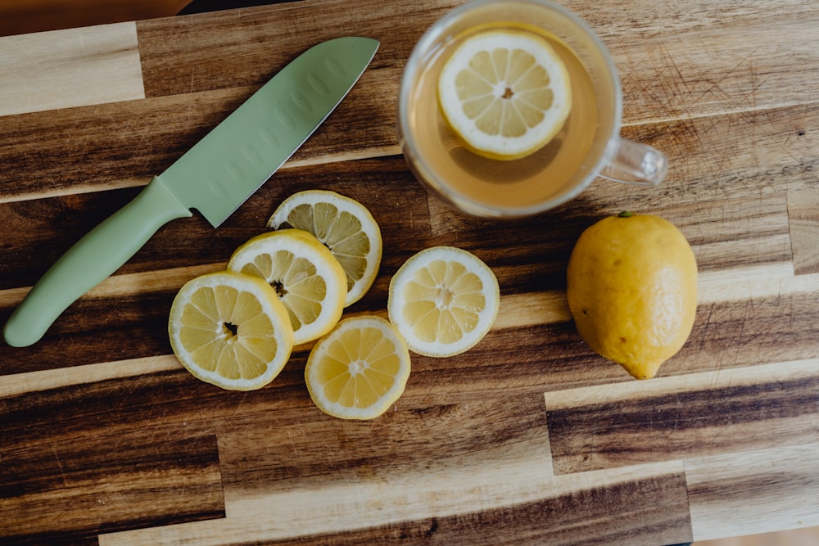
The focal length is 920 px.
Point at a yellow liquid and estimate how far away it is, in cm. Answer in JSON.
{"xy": [504, 173], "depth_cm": 41.2}
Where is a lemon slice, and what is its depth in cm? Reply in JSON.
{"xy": [505, 92], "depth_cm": 40.2}
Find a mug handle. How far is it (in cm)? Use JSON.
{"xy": [636, 164], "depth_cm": 39.7}
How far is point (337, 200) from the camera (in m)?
0.445
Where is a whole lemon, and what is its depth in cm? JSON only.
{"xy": [634, 290], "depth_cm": 41.0}
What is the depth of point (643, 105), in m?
0.457
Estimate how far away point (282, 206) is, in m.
0.449
